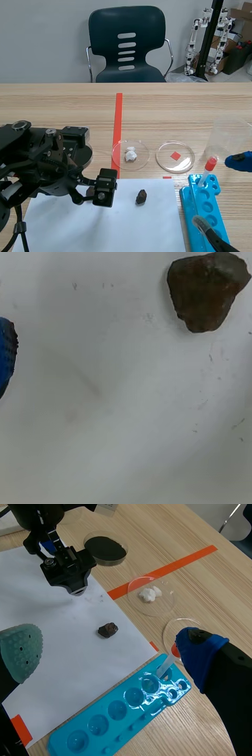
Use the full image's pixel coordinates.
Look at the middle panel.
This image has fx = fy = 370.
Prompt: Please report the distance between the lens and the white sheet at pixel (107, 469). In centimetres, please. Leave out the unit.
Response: 16.0

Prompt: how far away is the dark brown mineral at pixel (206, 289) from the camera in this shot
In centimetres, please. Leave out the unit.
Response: 11.5

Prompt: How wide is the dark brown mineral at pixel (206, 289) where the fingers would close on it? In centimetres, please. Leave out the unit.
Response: 2.6

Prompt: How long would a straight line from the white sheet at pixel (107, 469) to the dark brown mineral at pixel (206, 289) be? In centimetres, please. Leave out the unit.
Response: 9.2

